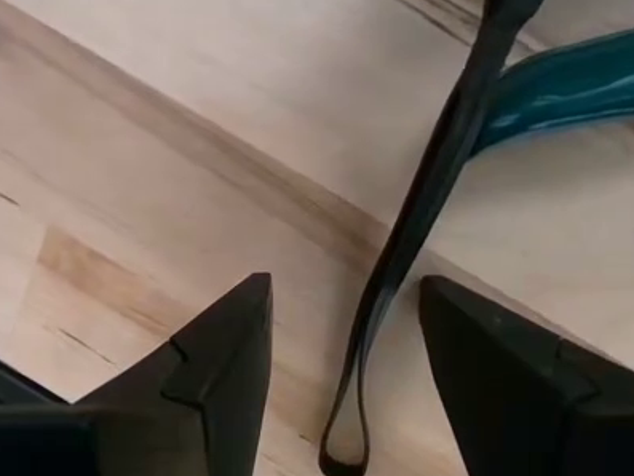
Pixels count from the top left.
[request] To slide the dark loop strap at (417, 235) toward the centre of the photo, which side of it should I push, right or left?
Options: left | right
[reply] right
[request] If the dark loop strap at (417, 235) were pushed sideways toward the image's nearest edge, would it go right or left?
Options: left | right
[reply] right
